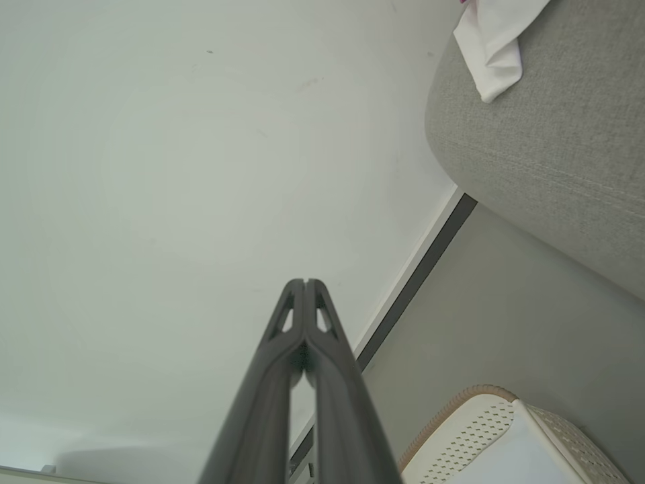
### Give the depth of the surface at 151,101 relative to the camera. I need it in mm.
545mm

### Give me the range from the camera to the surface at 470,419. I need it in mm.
441mm

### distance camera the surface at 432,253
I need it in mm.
756mm

